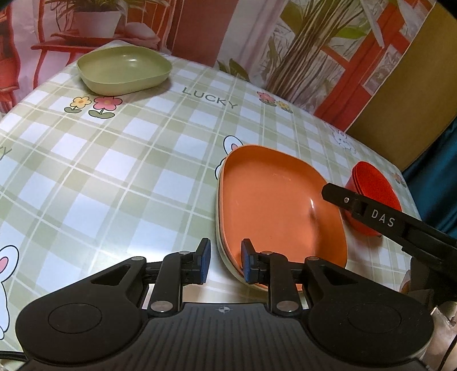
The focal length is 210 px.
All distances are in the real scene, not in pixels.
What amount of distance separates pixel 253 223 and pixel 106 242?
5.06 inches

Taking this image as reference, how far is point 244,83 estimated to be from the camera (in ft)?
1.20

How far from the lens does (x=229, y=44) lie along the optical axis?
1.189 ft

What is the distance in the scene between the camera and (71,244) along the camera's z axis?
123mm

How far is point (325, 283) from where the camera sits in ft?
0.22

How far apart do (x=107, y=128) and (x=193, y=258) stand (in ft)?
0.56

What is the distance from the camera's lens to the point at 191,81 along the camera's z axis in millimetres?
300

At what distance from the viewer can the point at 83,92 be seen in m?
0.21

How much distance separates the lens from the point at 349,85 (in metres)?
0.36

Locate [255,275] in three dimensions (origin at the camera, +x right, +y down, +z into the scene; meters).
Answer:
(0.015, 0.041, 0.097)

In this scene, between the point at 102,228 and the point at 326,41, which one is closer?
the point at 102,228

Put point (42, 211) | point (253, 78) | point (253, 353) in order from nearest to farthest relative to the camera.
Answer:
point (253, 353), point (42, 211), point (253, 78)

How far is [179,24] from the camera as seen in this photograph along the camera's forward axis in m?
0.33

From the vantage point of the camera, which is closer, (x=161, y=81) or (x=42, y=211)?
(x=42, y=211)

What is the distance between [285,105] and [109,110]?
0.31 m

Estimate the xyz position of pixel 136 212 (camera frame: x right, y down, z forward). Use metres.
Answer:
(-0.070, 0.017, 0.158)

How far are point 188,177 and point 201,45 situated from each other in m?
0.34

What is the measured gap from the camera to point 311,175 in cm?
23.3

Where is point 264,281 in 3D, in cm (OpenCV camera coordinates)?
(1.9, 4.4, 9.6)

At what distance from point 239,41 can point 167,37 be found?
0.15 meters

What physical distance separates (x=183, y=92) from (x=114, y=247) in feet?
0.74

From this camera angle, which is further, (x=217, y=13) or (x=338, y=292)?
(x=217, y=13)

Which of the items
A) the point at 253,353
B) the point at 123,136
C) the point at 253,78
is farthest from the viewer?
the point at 253,78
